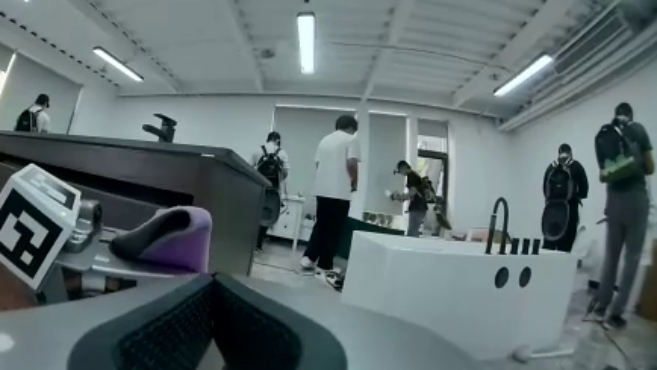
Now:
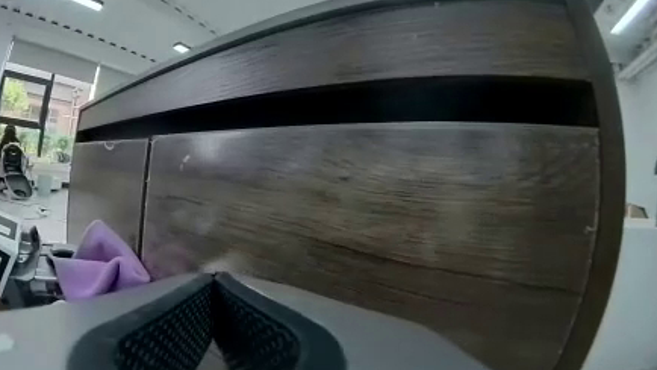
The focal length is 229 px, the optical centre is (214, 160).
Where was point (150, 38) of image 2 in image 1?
[72, 36]
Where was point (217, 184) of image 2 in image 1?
hidden
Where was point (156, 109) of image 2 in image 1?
[48, 161]
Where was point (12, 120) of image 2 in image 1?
out of view
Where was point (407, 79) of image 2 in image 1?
[129, 182]
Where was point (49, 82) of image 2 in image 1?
out of view
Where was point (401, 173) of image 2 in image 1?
[122, 214]
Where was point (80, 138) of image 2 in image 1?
out of view
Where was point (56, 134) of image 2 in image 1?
out of view
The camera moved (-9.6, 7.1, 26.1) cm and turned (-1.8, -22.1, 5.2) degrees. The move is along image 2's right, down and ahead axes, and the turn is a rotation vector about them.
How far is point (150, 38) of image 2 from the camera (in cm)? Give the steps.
In image 1: (72, 36)
Lens distortion: too large to triangulate
Depth by eye: about 395.4 cm
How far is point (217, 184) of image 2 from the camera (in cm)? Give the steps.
In image 1: hidden, so can't triangulate
Depth by eye: about 19.3 cm
